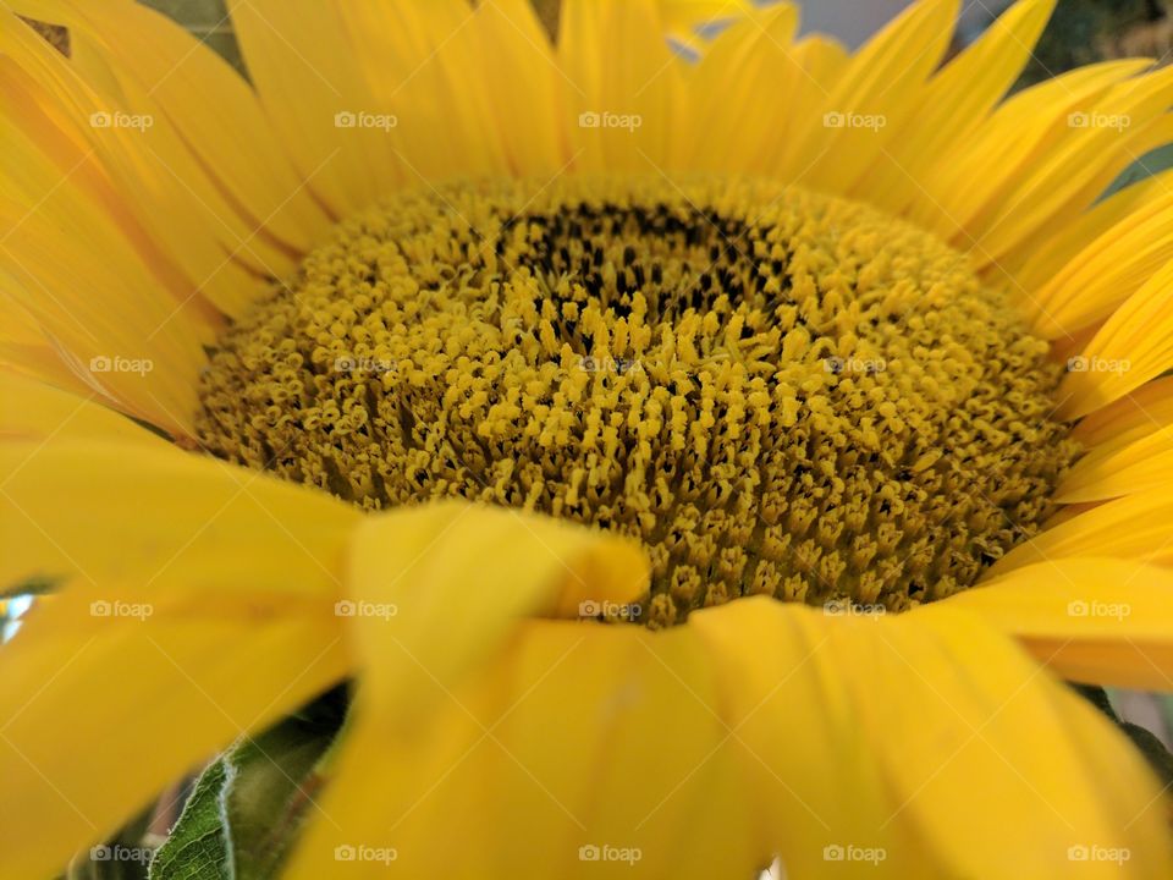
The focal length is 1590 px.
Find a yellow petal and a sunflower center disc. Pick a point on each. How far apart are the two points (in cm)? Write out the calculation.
Yellow petal: pixel (1009, 150), depth ≈ 23.3 cm
Sunflower center disc: pixel (662, 385), depth ≈ 19.6 cm
Difference in the image plane ≈ 6.4 cm
Depth difference = 23.3 - 19.6 = 3.7 cm
Total distance = √(difference in the image plane² + depth difference²) = √(6.4² + 3.7²) = 7.4 cm
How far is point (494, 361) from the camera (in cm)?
19.8
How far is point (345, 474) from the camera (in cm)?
19.4
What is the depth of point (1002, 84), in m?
0.239
